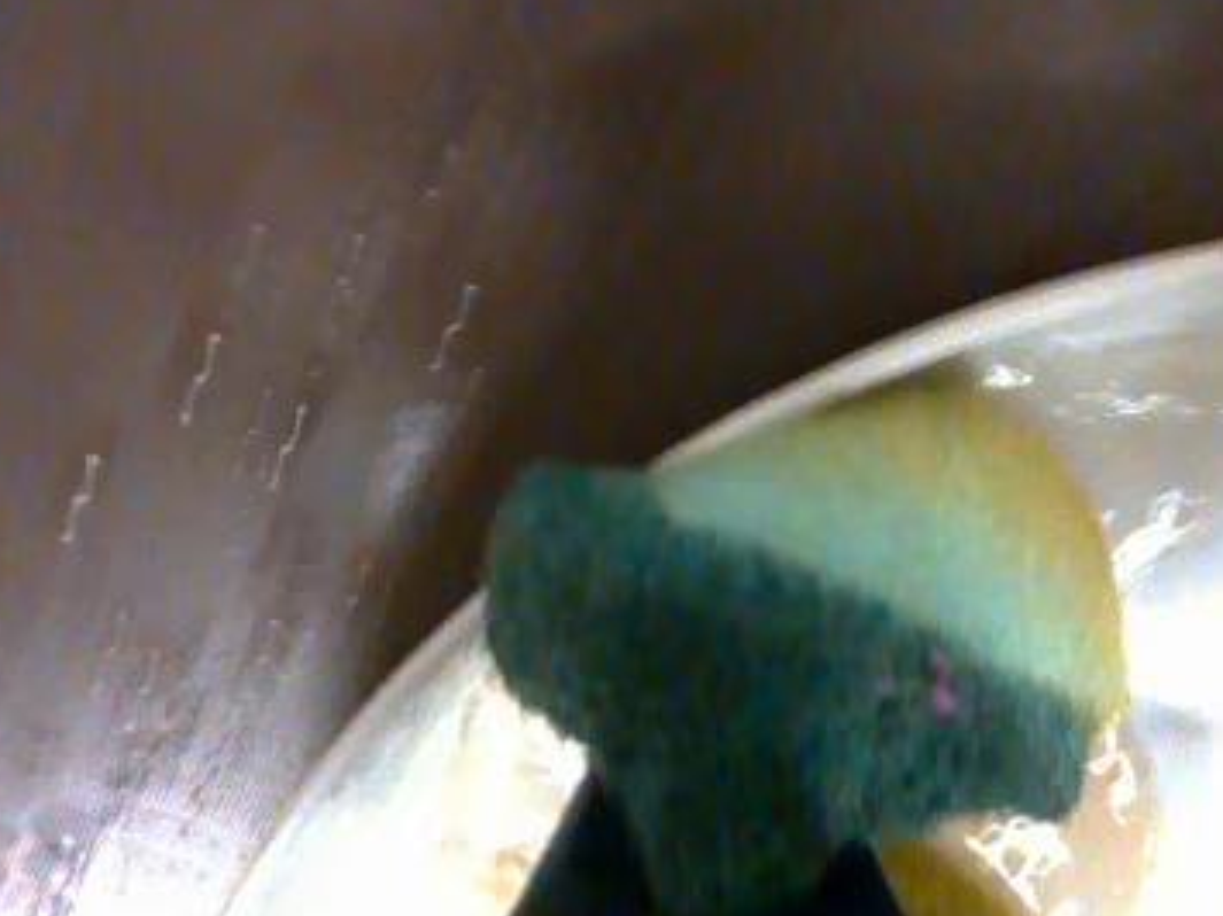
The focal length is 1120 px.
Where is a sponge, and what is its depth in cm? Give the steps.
Location: (804, 614)
Endpoints: (734, 445), (903, 833)
Apparent size = √((903 - 734)² + (833 - 445)²) = 423 px
True size ≈ 2.8 cm
Distance = focal length · true size / apparent size = 1120 · 2.8 / 423 = 7.4 cm
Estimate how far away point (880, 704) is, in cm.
7.2
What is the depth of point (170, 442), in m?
0.090
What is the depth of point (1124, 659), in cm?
9.5
